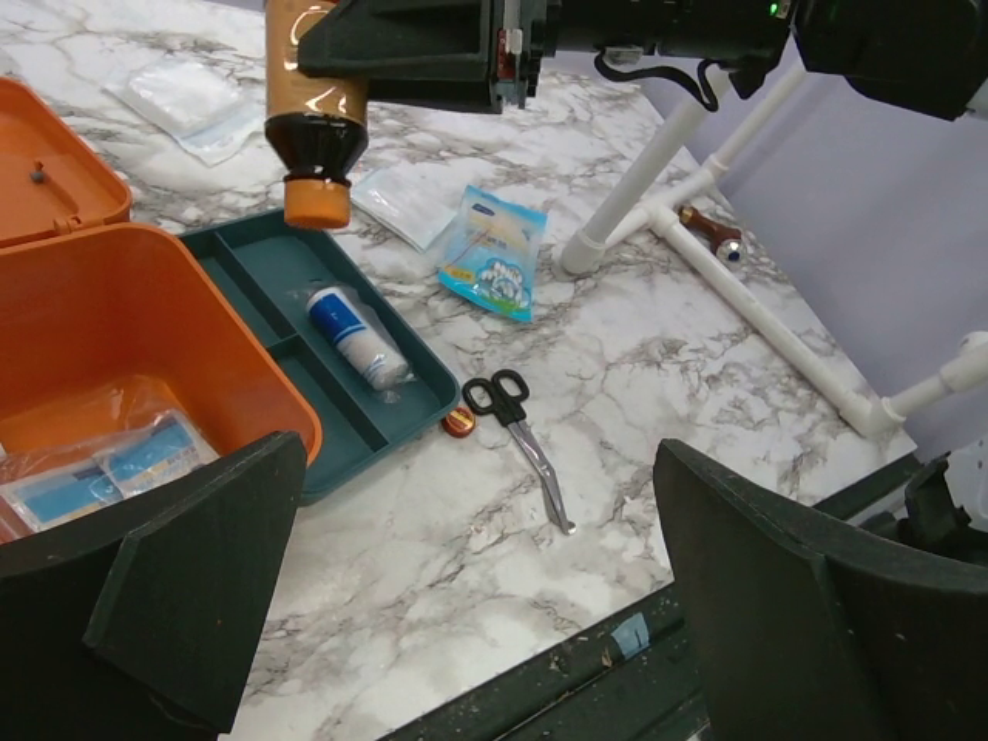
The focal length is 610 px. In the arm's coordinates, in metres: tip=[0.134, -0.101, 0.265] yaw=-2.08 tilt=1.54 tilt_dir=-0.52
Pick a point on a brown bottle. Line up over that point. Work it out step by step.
Brown bottle: pixel (317, 93)
Where the gripper would land: (296, 671)
Offset right in the picture ≈ -0.067 m (as if seen from straight overhead; perspective puts the point's pixel right of the landing spot)
Offset up in the picture ≈ 0.177 m
Picture right, in the arm's axes = (cos(yaw), sin(yaw)) = (cos(-2.08), sin(-2.08)) = (-0.487, -0.873)
Picture up, in the arm's axes = (-sin(yaw), cos(yaw)) = (0.873, -0.487)
Move = offset right · picture right + offset up · picture up = -0.067 · (-0.487, -0.873) + 0.177 · (0.873, -0.487) = (0.187, -0.028) m
Target = tip + move = (0.134, -0.101) + (0.187, -0.028) = (0.321, -0.129) m
Distance to move = √(0.187² + (-0.028)²) = 0.189 m
Lined up already (within 0.02 m)? 0.189 ≥ 0.02, so no
